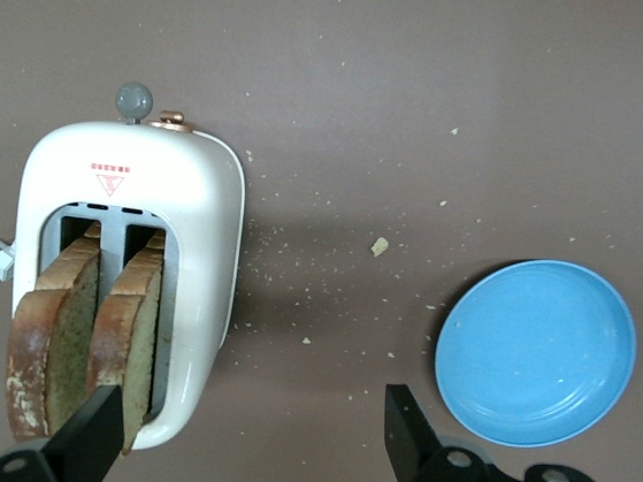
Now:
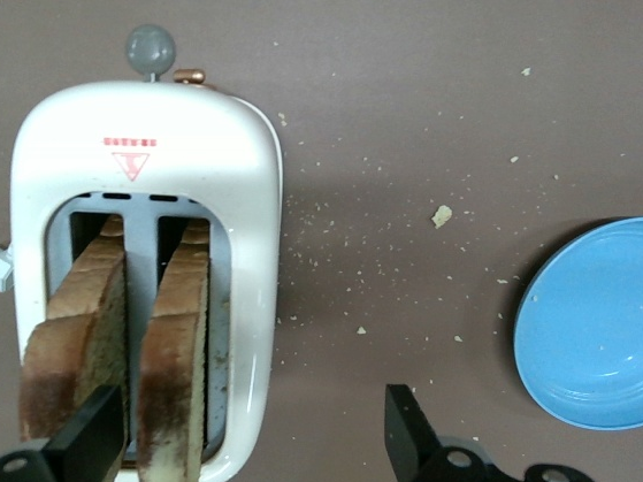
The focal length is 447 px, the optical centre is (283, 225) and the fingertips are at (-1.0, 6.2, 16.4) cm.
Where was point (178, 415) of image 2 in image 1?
[117, 362]
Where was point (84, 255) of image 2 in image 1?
[68, 249]
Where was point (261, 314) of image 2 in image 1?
[200, 306]
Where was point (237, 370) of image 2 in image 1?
[178, 349]
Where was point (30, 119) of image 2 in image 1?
[40, 145]
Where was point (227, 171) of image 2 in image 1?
[180, 195]
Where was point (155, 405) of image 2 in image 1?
[102, 353]
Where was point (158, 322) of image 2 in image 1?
[112, 297]
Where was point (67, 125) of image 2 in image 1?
[66, 152]
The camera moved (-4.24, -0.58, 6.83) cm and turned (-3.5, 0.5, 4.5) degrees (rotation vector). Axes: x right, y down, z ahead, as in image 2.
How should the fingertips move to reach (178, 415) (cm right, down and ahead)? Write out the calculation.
Same point in image 1: (117, 362)
Lens distortion: small
Without the rotation = (117, 362) rotated by (3.5, -0.5, -4.5) degrees = (126, 346)
Disparity in y = 346 - 415 = -69 px
Pixels from centre = 346 - 225 = 121 px
Depth = (focal length * move down - pixels from centre * move ahead) / disparity = (447 * (-0.58) - 121 * 6.83) / (-69) = (-259.26 - 826.43) / (-69) = -1085.69 / (-69) = 15.7 cm
Right of the camera = (x - centre x) * depth / focal length = (178 - 283) * 15.7 / 447 = -3.7 cm
Down from the camera = (y - centre y) * depth / focal length = (415 - 225) * 15.7 / 447 = 6.7 cm
Offset = (right, down, depth) - fingertips = (-3.7, 6.7, 15.7) - (-1.0, 6.2, 16.4) = (-2.7, 0.5, -0.7) cm
Would closing now pinch that exact spot? maybe
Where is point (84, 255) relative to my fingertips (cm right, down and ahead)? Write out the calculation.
Same point in image 1: (68, 249)
Lens distortion: small
Without the rotation = (68, 249) rotated by (3.5, -0.5, -4.5) degrees = (65, 239)
Disparity in x = 65 - 84 = -19 px
Pixels from centre = 65 - 283 = -218 px
Depth = (focal length * move right - pixels from centre * move ahead) / disparity = (447 * (-4.24) - (-218) * 6.83) / (-19) = (-1895.28 - (-1488.94)) / (-19) = -406.34 / (-19) = 21.4 cm
Right of the camera = (x - centre x) * depth / focal length = (84 - 283) * 21.4 / 447 = -9.5 cm
Down from the camera = (y - centre y) * depth / focal length = (255 - 225) * 21.4 / 447 = 1.4 cm
Offset = (right, down, depth) - fingertips = (-9.5, 1.4, 21.4) - (-1.0, 6.2, 16.4) = (-8.5, -4.8, 5.0) cm
Would closing now pinch that exact spot? no
